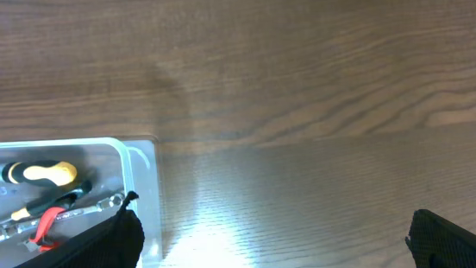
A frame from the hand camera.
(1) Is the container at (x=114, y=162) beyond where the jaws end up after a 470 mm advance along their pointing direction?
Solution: nope
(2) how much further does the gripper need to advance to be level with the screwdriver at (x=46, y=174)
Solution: 193 mm
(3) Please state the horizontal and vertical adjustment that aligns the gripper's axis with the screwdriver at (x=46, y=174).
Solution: 260 mm to the left and 106 mm down
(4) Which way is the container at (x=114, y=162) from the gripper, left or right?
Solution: left
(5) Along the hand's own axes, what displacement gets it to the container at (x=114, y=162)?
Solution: 201 mm to the left, 110 mm down and 227 mm forward
